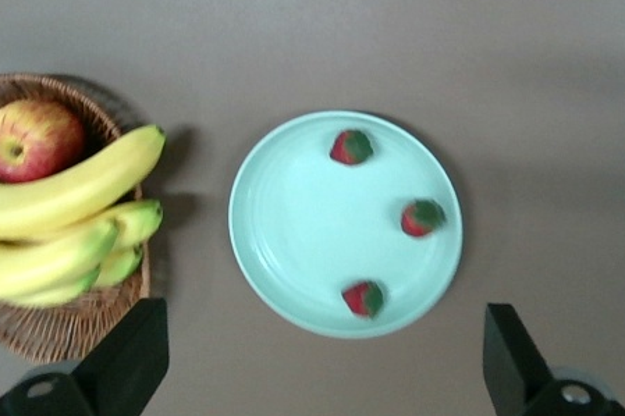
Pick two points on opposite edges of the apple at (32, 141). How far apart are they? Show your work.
True span ≈ 6.7 cm
Edges: (32, 99), (32, 181)
Span in pixels = 181 - 99 = 82 px
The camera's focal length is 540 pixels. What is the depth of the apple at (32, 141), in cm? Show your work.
Distance = focal length * true span / span in pixels = 540 * 6.7 / 82 = 44.1 cm
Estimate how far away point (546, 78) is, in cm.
43.2
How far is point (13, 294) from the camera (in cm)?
41.2
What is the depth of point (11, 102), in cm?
47.5
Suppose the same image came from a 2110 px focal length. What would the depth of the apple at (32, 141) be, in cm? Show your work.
Distance = focal length * true span / span in pixels = 2110 * 6.7 / 82 = 172.4 cm
